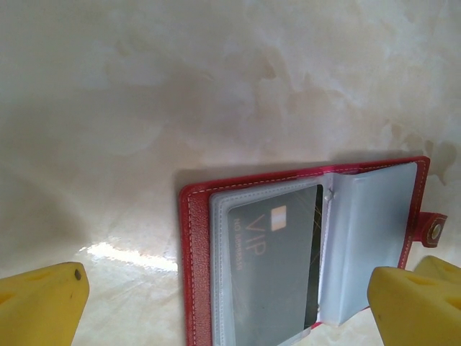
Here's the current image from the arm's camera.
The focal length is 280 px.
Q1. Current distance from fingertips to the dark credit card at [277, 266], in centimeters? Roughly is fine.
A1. 5 centimeters.

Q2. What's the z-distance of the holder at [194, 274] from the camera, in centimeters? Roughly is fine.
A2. 13 centimeters.

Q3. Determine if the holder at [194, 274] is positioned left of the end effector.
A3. Yep.

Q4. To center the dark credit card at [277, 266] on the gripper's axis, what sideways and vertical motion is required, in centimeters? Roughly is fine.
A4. Right: 2 centimeters; down: 3 centimeters.

